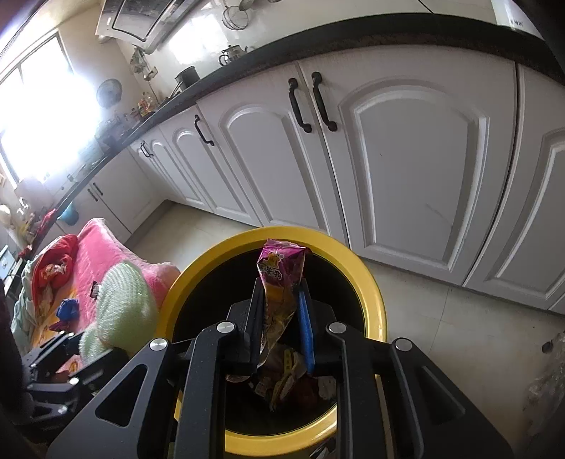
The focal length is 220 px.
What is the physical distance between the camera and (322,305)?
9.9 cm

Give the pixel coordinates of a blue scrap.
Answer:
[68, 308]

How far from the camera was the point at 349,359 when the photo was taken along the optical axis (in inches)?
2.41

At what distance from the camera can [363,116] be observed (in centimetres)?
35.1

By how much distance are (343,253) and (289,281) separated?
14.0 cm

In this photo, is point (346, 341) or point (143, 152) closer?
point (346, 341)

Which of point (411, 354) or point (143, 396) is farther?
point (411, 354)

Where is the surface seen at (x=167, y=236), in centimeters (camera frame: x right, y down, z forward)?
(-84.9, 5.1, 145.3)

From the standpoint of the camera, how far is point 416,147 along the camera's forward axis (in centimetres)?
33.0

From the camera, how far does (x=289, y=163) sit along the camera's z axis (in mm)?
572

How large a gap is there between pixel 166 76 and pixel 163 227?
1300mm

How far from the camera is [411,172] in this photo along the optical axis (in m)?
0.374

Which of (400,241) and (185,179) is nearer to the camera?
(400,241)

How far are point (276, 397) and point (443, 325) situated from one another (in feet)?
1.831

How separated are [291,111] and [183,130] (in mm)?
530

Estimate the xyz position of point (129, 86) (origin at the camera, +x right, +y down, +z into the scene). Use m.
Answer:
(-1.571, -1.492, 1.475)

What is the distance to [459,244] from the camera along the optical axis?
40.1 centimetres

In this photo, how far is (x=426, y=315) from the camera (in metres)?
0.543
